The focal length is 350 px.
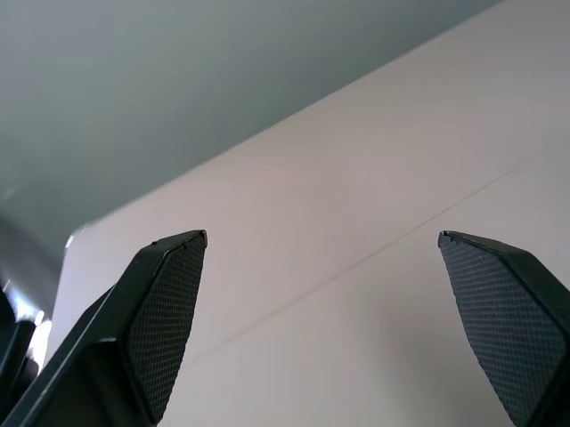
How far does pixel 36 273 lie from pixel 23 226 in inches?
5.29

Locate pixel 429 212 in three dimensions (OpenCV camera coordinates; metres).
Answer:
(0.165, -0.003, 0.402)

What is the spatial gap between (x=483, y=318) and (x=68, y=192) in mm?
1012

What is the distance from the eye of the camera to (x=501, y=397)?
0.236 feet

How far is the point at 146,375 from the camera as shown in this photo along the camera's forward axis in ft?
0.21

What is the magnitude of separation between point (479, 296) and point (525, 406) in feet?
0.08

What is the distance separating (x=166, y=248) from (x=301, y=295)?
32.0cm

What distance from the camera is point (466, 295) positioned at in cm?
8.8

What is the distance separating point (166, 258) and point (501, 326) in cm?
7.1

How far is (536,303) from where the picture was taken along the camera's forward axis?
0.209 feet

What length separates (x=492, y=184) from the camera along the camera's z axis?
0.40m

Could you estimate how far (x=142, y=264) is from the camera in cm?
7.2

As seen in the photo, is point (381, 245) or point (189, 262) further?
point (381, 245)

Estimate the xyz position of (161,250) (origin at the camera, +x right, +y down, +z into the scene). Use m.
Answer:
(-0.027, 0.008, 0.077)

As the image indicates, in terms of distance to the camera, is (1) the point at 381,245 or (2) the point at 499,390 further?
(1) the point at 381,245

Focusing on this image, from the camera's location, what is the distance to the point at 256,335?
363 millimetres

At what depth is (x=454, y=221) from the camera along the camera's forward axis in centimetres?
37.7

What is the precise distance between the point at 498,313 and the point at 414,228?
33.4 centimetres

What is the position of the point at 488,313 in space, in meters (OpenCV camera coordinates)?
(0.045, 0.022, 0.078)

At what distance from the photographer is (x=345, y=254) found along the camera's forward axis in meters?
0.41
